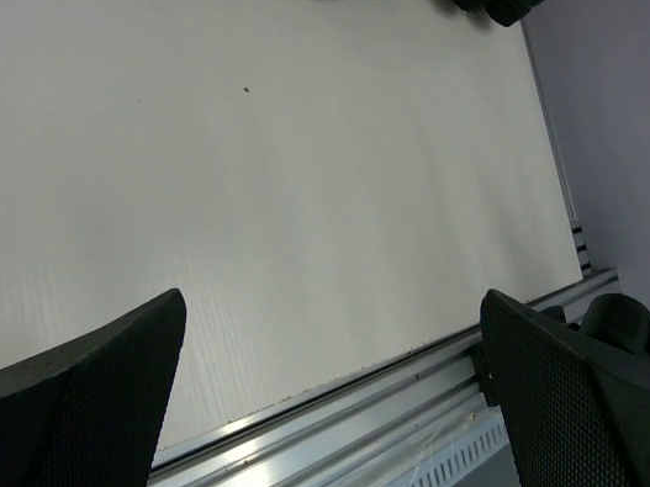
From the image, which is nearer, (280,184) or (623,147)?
(280,184)

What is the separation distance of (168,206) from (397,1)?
38.0 centimetres

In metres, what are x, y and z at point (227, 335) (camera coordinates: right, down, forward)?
(-0.073, 0.070, 0.366)

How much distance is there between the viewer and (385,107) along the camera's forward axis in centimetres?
51.3

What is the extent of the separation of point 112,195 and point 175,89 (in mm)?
99

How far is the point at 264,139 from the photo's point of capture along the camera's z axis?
41.6 cm

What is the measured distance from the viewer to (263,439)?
1.207 ft

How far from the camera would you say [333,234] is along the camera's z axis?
44.3 cm

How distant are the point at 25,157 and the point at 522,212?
56.2cm

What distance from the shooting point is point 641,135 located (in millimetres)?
712

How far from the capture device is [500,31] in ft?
2.263

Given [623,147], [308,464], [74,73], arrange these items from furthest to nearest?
[623,147] → [308,464] → [74,73]

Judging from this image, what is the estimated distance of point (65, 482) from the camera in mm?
84

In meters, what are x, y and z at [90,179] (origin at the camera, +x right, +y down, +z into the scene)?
(-0.157, -0.043, 0.328)

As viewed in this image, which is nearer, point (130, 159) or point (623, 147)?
point (130, 159)

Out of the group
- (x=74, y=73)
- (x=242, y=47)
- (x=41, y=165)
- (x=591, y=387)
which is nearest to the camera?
(x=591, y=387)

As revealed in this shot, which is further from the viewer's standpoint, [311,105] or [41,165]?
[311,105]

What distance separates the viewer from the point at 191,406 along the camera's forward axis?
1.118 ft

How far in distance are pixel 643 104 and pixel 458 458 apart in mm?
590

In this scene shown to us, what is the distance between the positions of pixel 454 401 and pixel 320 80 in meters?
0.351

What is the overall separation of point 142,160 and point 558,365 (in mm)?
321

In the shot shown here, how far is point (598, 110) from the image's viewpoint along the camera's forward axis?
75.3cm

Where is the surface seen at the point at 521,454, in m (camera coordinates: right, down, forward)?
(0.049, 0.052, 0.117)
